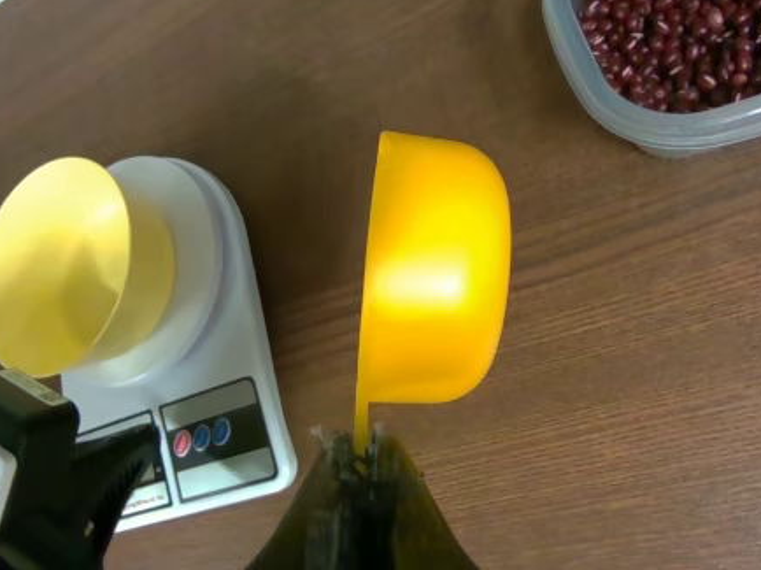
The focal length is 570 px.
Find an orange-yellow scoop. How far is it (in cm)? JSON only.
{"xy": [437, 251], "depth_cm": 9.3}
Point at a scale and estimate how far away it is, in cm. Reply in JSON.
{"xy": [192, 383], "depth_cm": 32.4}
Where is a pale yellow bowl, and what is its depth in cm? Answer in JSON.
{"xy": [74, 274], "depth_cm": 35.1}
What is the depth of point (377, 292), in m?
0.092
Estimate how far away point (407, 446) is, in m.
0.289
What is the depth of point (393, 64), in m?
0.341
